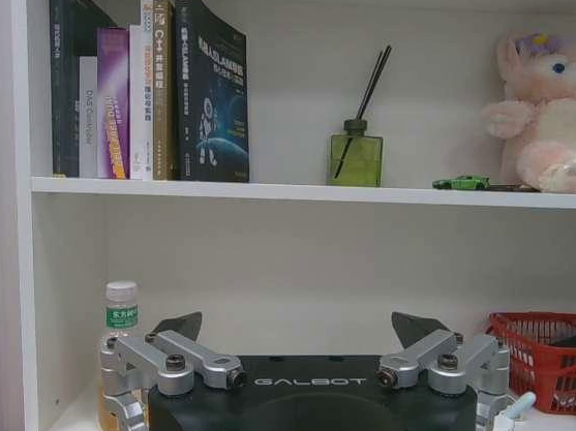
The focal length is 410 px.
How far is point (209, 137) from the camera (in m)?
0.588
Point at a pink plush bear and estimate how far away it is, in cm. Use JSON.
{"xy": [547, 122], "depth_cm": 63.9}
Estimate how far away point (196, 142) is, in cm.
55.4
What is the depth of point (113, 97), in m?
0.554
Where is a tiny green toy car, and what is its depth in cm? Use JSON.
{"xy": [466, 182], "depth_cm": 55.2}
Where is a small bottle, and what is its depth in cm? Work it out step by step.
Position in the image: (356, 153)
Edge pixels: (330, 151), (382, 153)
Apparent size = sqrt((382 - 330)^2 + (153 - 151)^2) = 52 px
Actual size ≈ 8.9 cm
Distance = focal length * actual size / apparent size = 410 * 8.9 / 52 = 70.2 cm
